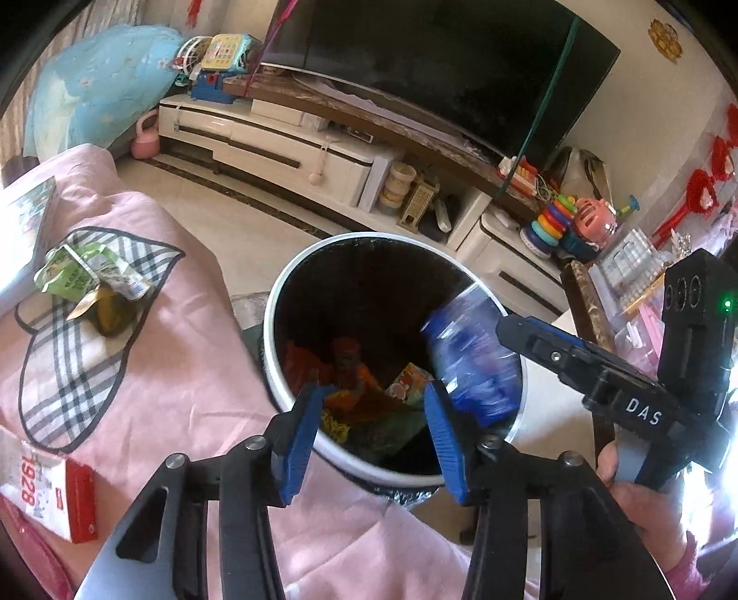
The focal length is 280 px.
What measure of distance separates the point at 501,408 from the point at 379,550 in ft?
0.52

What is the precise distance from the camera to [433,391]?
0.336 ft

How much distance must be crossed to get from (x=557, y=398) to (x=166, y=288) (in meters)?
0.90

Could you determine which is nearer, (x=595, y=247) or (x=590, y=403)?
(x=590, y=403)

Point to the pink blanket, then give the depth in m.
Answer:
(175, 379), 0.120 m

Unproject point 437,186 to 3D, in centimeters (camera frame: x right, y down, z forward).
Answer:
(19.9, -39.8, 80.3)

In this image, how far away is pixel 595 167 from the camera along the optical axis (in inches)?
30.29

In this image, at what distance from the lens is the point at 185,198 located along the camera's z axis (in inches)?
32.08

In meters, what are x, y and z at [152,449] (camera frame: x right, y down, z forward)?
(-0.107, 0.065, 0.096)

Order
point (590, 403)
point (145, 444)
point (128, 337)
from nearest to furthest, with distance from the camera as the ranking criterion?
point (145, 444) → point (128, 337) → point (590, 403)

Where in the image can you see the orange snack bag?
(351, 369)

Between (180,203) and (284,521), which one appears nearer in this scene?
(284,521)

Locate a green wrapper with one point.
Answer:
(88, 277)

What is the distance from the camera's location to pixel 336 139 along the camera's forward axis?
0.76 meters

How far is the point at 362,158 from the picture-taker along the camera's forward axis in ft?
2.44

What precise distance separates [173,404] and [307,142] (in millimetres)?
859

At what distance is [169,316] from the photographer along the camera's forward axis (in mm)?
140

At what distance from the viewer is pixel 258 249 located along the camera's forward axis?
800 millimetres

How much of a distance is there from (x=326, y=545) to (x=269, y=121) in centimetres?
102.2

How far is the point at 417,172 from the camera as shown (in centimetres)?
80.7
